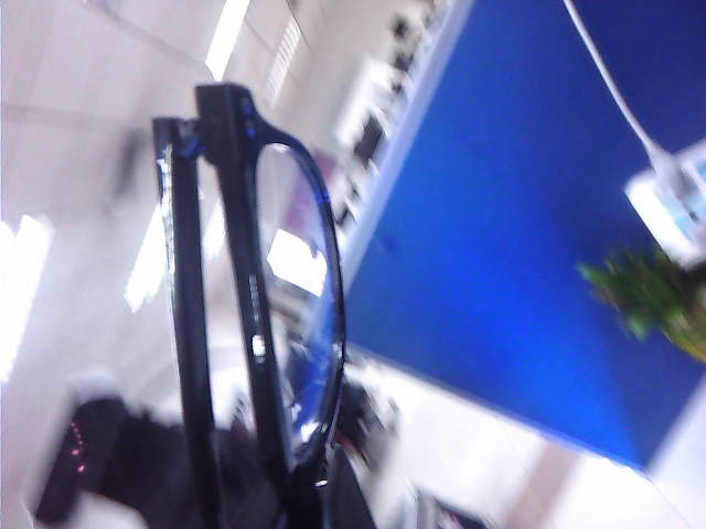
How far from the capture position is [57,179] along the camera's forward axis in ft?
9.639

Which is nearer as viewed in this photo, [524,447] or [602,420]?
[602,420]

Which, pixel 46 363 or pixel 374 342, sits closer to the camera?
pixel 374 342

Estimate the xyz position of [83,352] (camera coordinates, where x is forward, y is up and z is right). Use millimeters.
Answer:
(4105, -727, -2247)

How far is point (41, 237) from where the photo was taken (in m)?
3.020

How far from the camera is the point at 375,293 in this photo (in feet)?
1.959

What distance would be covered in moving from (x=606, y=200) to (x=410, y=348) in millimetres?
279

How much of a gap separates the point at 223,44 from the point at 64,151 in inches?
68.72

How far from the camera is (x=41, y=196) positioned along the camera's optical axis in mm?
2866

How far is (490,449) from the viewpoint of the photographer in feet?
9.852

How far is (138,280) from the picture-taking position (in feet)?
14.556

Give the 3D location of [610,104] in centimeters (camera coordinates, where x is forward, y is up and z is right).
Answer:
(53.5, 16.9, 26.7)

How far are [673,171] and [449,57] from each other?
0.251 metres

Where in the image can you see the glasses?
[258, 310]

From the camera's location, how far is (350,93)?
5.698m

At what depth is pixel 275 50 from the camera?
16.482 feet

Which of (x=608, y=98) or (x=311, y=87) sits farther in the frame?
(x=311, y=87)

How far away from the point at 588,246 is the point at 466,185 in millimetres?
157
